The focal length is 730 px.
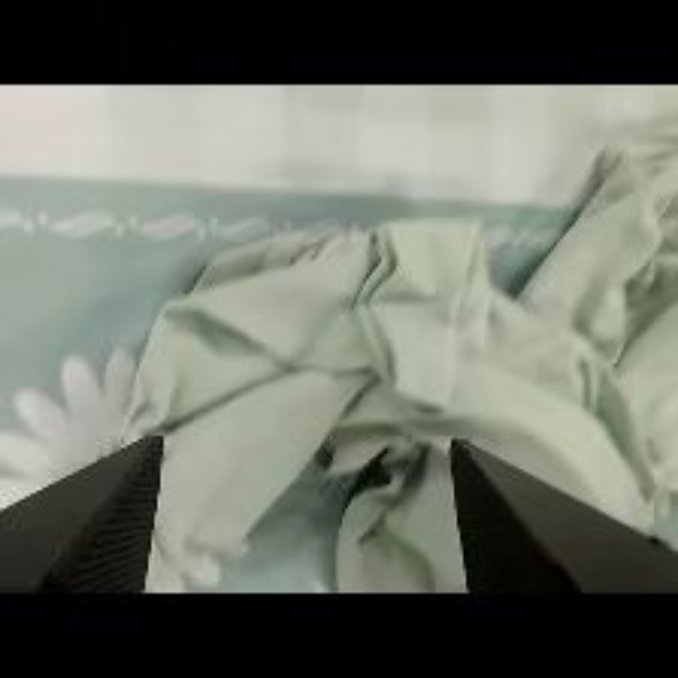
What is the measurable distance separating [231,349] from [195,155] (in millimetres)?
85

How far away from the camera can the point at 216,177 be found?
0.316m

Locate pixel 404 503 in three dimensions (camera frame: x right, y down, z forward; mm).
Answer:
(42, 73, 348)

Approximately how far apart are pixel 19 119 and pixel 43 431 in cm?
12.1

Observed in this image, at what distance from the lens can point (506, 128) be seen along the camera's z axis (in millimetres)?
387

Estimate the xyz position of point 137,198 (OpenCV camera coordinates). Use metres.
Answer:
(-0.074, -0.063, 0.301)

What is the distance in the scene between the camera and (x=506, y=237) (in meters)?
0.392

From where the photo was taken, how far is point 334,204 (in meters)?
0.343

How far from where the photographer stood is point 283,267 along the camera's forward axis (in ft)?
1.088

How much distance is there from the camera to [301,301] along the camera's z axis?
33.4 centimetres

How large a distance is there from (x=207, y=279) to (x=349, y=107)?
0.109m

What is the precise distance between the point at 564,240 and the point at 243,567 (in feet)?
0.816

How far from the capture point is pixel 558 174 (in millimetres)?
406

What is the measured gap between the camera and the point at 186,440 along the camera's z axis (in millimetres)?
306

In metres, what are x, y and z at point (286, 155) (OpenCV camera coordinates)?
(-0.014, -0.089, 0.330)

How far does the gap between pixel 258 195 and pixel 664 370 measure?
10.62 inches

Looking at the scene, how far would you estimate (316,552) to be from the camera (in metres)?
0.348

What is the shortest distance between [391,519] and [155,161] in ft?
0.642
